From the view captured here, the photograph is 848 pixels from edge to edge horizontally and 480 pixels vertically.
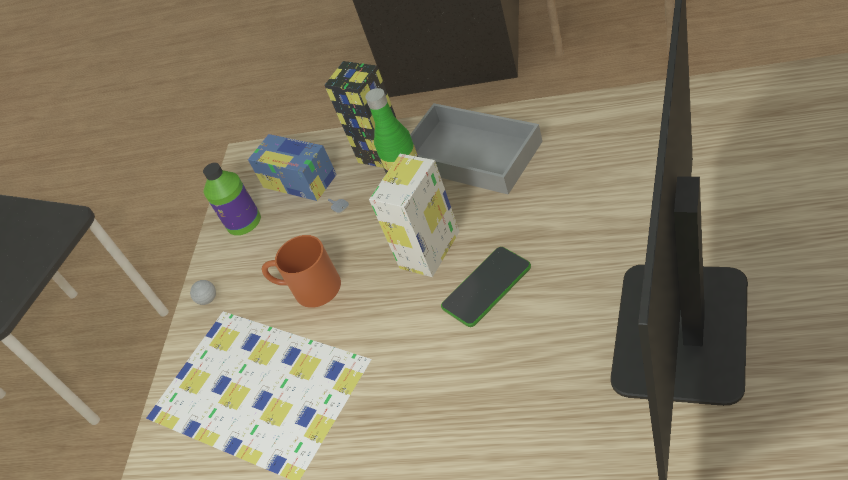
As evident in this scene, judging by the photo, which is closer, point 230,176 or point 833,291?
point 833,291

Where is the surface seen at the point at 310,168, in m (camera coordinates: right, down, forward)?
(-0.198, -0.125, 1.528)

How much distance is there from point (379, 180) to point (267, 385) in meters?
0.431

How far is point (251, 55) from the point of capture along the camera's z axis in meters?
3.502

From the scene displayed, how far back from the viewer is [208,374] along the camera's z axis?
1371 mm

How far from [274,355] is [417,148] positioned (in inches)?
18.21

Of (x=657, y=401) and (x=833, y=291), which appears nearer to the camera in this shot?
(x=657, y=401)

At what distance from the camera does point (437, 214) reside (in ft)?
4.436

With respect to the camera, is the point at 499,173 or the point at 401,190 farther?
the point at 499,173

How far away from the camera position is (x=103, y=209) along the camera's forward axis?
3103mm

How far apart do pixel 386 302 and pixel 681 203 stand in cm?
53.8

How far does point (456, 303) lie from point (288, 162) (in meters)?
0.425

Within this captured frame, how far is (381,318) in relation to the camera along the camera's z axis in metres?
1.355

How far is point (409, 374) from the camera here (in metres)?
1.274

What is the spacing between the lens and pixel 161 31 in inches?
149.92

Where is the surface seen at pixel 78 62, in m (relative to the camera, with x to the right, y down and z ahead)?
(-1.504, -0.773, 3.818)

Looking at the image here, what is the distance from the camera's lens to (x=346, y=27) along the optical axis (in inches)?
136.12
